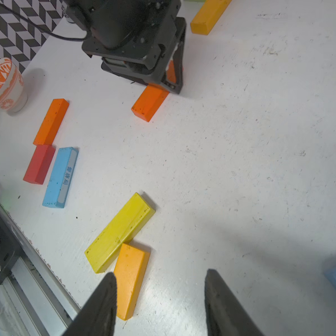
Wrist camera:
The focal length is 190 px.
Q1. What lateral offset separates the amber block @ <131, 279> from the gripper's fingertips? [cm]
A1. That's 1.9 centimeters left.

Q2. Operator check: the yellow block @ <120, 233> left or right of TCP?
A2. Left, judging by the image.

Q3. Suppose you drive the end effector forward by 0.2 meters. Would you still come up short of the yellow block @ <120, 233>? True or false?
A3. False

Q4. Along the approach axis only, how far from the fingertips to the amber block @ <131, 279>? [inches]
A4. Approximately 2.3 inches.

